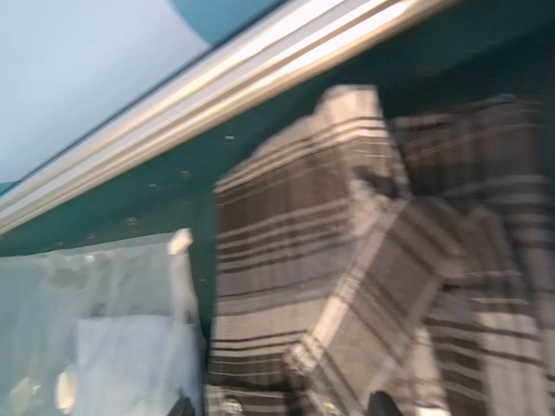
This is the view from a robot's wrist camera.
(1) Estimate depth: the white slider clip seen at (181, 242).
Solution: 37.1 centimetres
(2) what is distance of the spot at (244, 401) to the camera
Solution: 23.6 centimetres
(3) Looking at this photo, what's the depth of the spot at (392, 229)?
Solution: 20.1 centimetres
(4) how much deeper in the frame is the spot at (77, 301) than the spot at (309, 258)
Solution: 23.4 centimetres
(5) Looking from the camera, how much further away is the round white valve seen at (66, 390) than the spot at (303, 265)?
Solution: 21.2 centimetres
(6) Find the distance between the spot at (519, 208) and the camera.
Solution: 17.3 centimetres
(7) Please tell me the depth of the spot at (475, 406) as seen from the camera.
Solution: 16.6 centimetres
